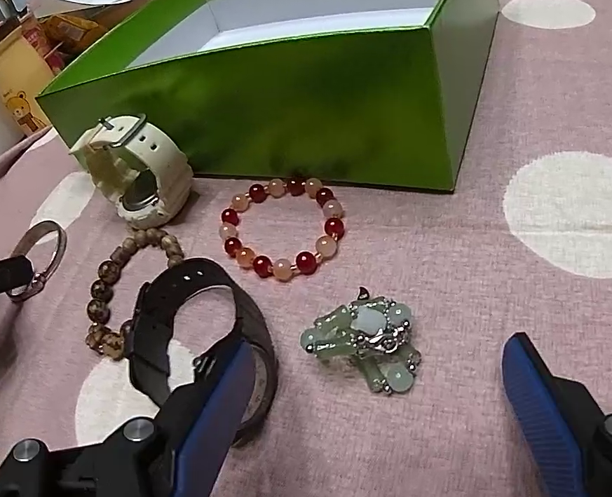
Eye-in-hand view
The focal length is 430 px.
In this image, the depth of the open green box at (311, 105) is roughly 16.1cm.
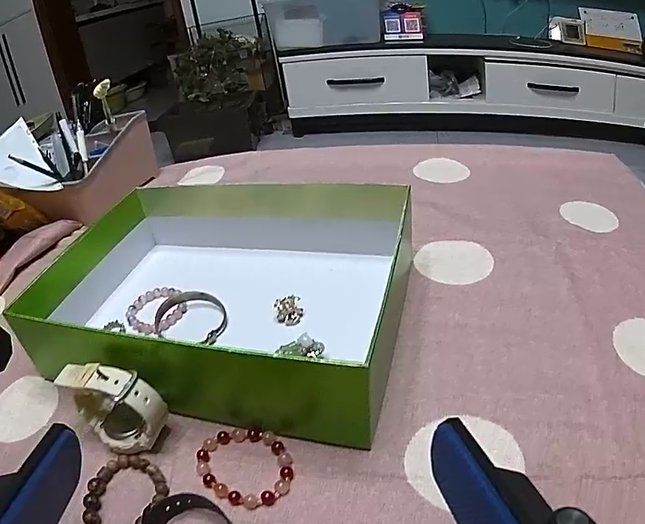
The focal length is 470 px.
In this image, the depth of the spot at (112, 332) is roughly 26.0cm.
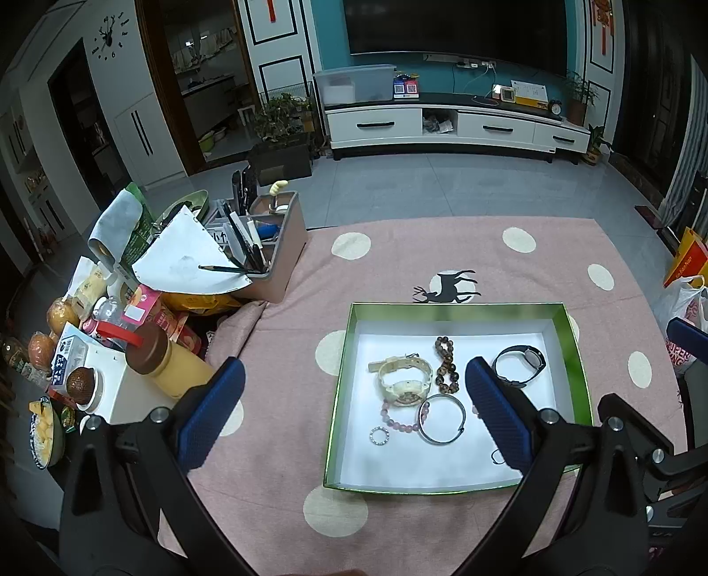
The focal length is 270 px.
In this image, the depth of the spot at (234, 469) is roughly 25.3cm.
